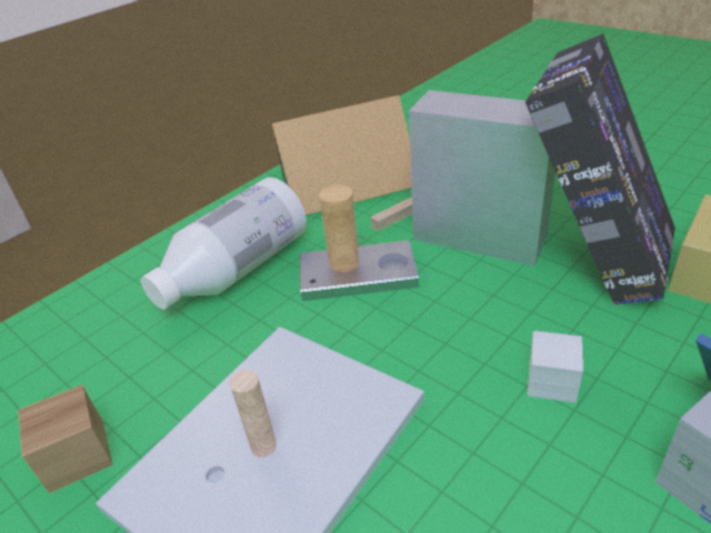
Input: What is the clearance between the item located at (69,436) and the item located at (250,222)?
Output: 9 cm
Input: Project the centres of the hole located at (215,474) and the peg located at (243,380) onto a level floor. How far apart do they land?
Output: 3 cm
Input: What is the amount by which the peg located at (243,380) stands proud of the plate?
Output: 6 cm
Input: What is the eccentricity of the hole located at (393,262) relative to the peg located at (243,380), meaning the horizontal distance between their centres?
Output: 20 cm
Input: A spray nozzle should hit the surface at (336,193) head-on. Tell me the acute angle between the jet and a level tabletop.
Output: 90 degrees
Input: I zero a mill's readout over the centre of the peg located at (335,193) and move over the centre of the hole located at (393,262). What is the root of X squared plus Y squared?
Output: 4 cm
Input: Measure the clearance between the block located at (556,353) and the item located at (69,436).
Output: 27 cm
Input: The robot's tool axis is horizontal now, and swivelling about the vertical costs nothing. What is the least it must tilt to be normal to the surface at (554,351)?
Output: 90 degrees
